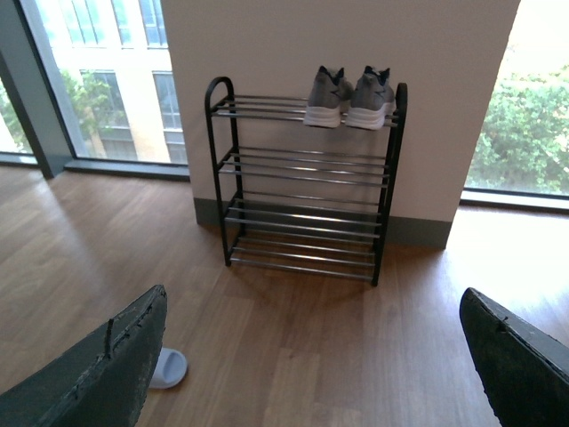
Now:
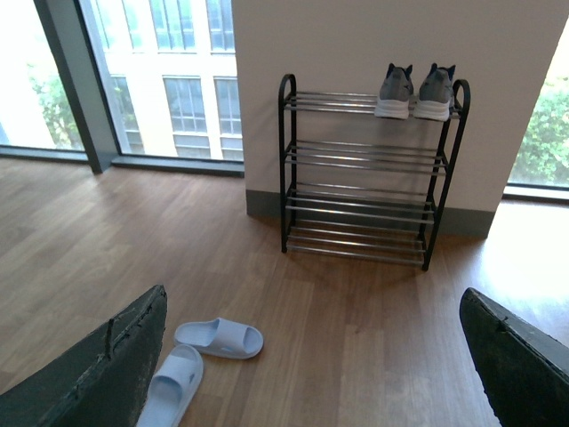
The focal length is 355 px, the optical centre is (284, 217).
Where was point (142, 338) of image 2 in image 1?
on the gripper
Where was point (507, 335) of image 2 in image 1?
on the gripper
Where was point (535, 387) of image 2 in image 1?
on the gripper
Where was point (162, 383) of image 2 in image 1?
hidden
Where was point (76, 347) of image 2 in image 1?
on the gripper
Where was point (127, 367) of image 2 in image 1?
on the gripper
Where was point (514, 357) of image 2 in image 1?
on the gripper
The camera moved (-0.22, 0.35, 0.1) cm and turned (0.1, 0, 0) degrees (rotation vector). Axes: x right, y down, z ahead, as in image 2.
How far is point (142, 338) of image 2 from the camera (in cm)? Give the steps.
Match in image 1: it moves with the camera, so can't triangulate
Depth by eye ≈ 8.3 cm
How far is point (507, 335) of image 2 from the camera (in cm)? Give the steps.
Match in image 1: it moves with the camera, so can't triangulate
Depth by eye ≈ 8.0 cm
